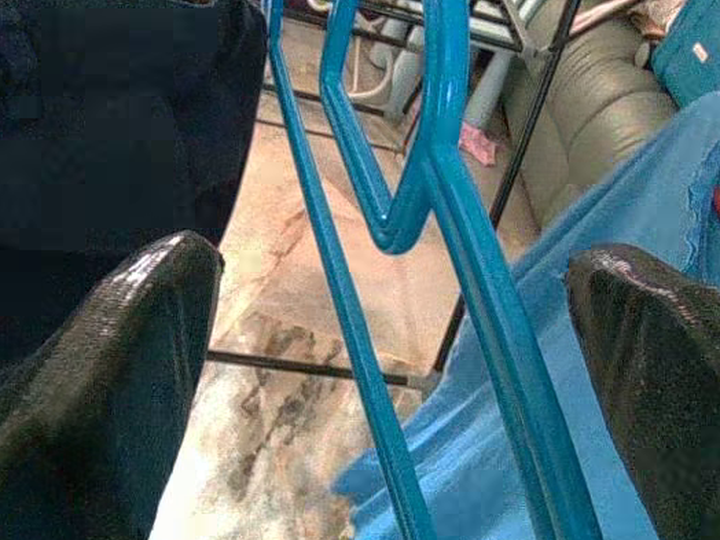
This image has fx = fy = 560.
Q: What's the depth to pixel 254,265? [cm]
A: 99.8 cm
Q: please estimate depth for pixel 151,511
[cm]
A: 7.7 cm
Q: Can you tell how far pixel 231,419 is from the camera? [cm]
A: 82.9 cm
Q: Less than 30 cm from the camera: is that where pixel 36,51 is?
A: yes
Q: Give me the range from the camera to pixel 237,342. [cm]
A: 90.2 cm
Q: How far away does pixel 434,168 sit from the point where this was shot? [cm]
A: 12.1 cm
Q: Work out how far pixel 186,69 is from the camera's viewpoint. [cm]
A: 23.5 cm
